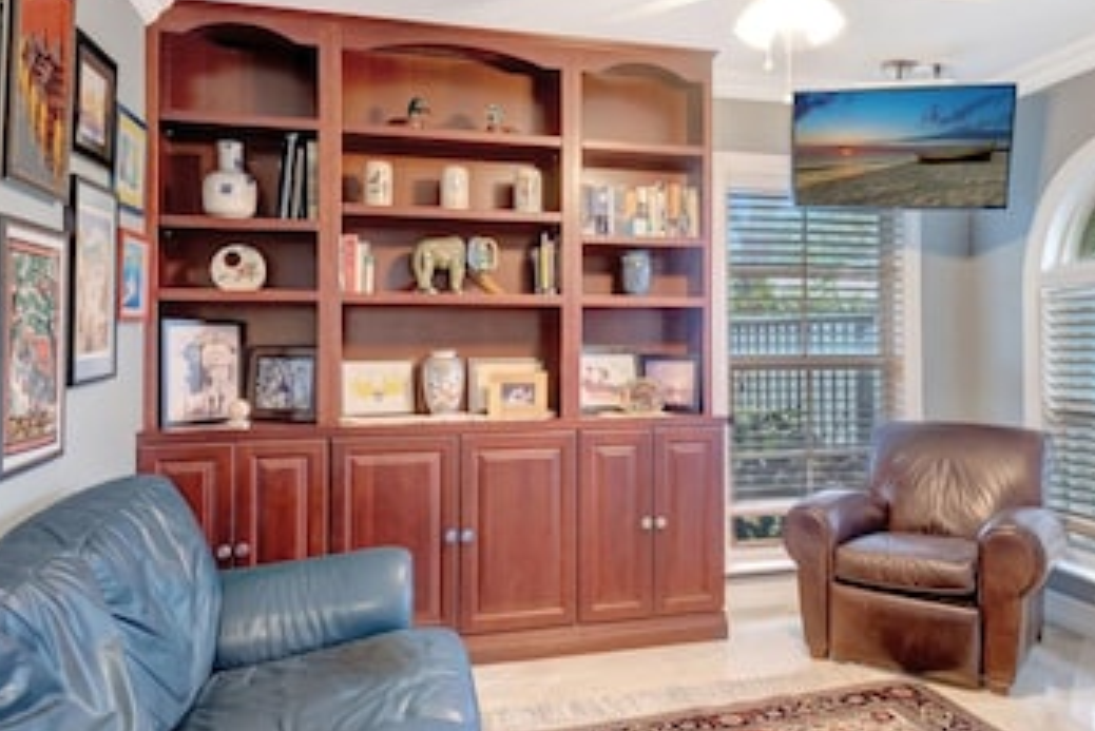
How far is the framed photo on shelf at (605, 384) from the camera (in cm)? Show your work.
Endpoints: (607, 349), (607, 412)
Real size ≈ 28.2 cm
Size in pixels = 412 − 349 = 63 px
Focal length ≈ 930 px
Depth = focal length × real size / size in pixels = 930 × 28.2 / 63 = 416.3 cm
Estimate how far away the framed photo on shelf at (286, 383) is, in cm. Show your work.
Endpoints: (281, 346), (281, 420)
Real size ≈ 30.0 cm
Size in pixels = 420 − 346 = 74 px
Depth = focal length × real size / size in pixels = 930 × 30.0 / 74 = 377.0 cm
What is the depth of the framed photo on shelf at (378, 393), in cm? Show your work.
Endpoints: (341, 389), (414, 389)
Real size ≈ 30.7 cm
Size in pixels = 414 − 341 = 73 px
Depth = focal length × real size / size in pixels = 930 × 30.7 / 73 = 391.1 cm
